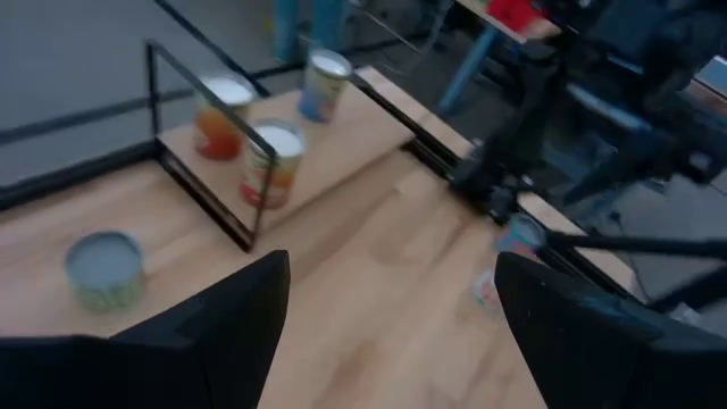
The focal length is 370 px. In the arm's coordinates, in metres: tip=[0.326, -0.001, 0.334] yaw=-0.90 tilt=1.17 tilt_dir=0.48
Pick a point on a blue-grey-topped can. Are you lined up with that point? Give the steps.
Blue-grey-topped can: pixel (105, 266)
Going straight down, the gripper lands: below the picture
Gap right in the picture ≈ -0.162 m
Gap up in the picture ≈ 0.149 m
Picture right, in the arm's axes = (cos(yaw), sin(yaw)) = (cos(-0.90), sin(-0.90)) = (0.622, -0.783)
Picture up, in the arm's axes = (-sin(yaw), cos(yaw)) = (0.783, 0.622)
Move = gap right * picture right + gap up * picture up = -0.162 * (0.622, -0.783) + 0.149 * (0.783, 0.622) = (0.016, 0.220) m
Goal = tip + move = (0.326, -0.001) + (0.016, 0.220) = (0.342, 0.219) m
Distance to move = sqrt(0.016^2 + 0.220^2) = 0.221 m
Lined up (within 0.02 m)? 0.221 >= 0.02, so no
